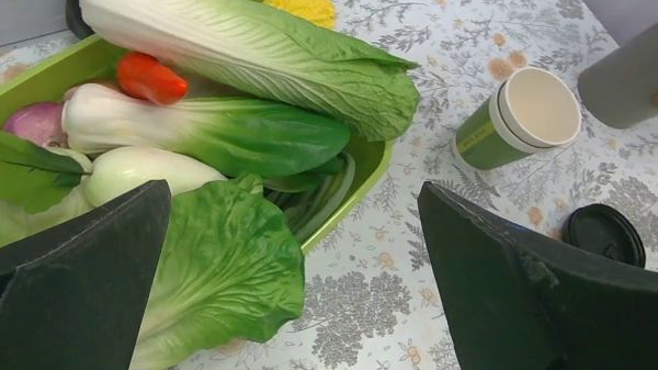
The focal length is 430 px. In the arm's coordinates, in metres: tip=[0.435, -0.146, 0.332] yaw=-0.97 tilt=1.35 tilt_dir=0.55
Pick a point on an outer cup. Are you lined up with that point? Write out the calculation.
Outer cup: pixel (530, 116)
Spot straight below the gripper: (244, 270)
Offset right in the picture ≈ 0.295 m
Offset up in the picture ≈ 0.174 m
Picture right, in the arm's axes = (cos(yaw), sin(yaw)) = (cos(-0.97), sin(-0.97)) = (0.565, -0.825)
Picture up, in the arm's axes = (-sin(yaw), cos(yaw)) = (0.825, 0.565)
Move = offset right × picture right + offset up × picture up = 0.295 × (0.565, -0.825) + 0.174 × (0.825, 0.565) = (0.310, -0.145) m
New position = tip + move = (0.435, -0.146) + (0.310, -0.145) = (0.745, -0.291) m
Length of the move = √(0.310² + (-0.145)²) = 0.342 m
Lined up (within 0.02 m)? 0.342 ≥ 0.02, so no
